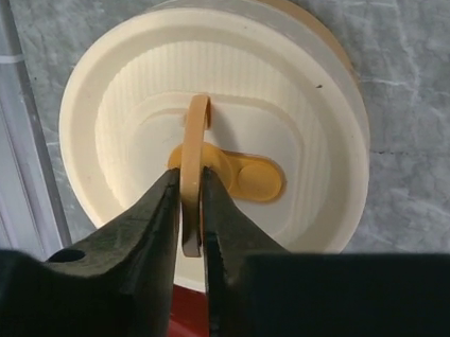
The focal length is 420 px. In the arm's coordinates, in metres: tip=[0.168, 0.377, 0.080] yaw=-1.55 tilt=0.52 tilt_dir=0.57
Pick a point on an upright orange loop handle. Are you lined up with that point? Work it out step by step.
Upright orange loop handle: pixel (196, 125)
Going straight down, the gripper lands at: (233, 109)
Offset right in the image ≈ 0.004 m
Offset up in the image ≈ 0.024 m (measured parallel to the ground, though from here the point appears below the landing spot)
Image right, in the arm's axes = (cos(yaw), sin(yaw)) = (cos(-1.55), sin(-1.55)) = (0.021, -1.000)
Image up, in the arm's axes = (-sin(yaw), cos(yaw)) = (1.000, 0.021)
Move = offset right × image right + offset up × image up = 0.004 × (0.021, -1.000) + 0.024 × (1.000, 0.021) = (0.024, -0.003) m
Goal = tip + move = (0.168, 0.377) + (0.024, -0.003) = (0.192, 0.374) m
Length of the move = √(0.024² + (-0.003)²) = 0.024 m
Lined up (within 0.02 m)? 0.024 ≥ 0.02, so no
